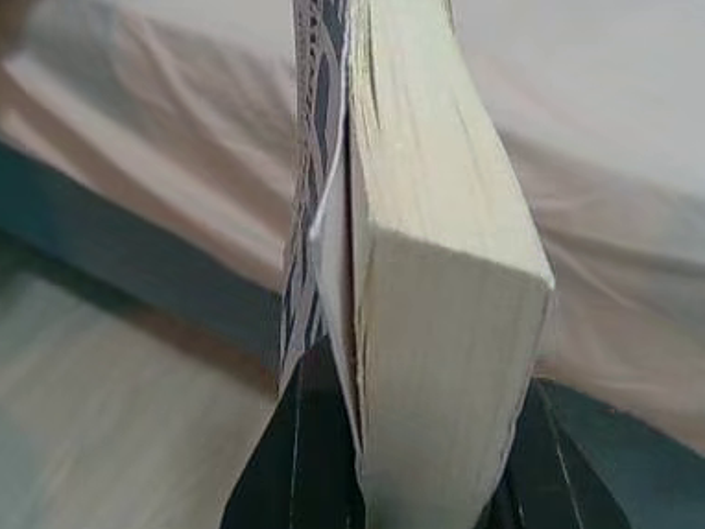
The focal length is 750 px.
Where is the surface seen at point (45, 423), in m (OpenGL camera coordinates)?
(-0.345, -0.179, -0.827)

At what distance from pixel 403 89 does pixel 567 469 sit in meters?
0.04

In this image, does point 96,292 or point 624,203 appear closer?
point 624,203

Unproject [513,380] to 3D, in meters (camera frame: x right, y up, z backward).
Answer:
(0.014, -0.010, -0.067)

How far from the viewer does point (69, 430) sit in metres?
0.82

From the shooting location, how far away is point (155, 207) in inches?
22.83

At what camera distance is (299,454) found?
2.85 inches

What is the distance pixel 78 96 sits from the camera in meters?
0.55

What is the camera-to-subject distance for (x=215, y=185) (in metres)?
0.54

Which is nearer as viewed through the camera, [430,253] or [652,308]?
[430,253]

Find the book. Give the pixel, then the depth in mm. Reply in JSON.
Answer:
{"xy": [440, 264], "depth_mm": 62}

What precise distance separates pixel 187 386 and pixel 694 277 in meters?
0.60

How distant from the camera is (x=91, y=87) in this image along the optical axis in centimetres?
54.1

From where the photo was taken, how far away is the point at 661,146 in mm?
417

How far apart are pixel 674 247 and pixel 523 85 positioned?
0.426ft

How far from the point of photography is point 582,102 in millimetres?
443

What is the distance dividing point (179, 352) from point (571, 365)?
0.53 metres

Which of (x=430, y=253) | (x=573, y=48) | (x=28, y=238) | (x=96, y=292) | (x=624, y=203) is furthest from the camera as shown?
(x=96, y=292)
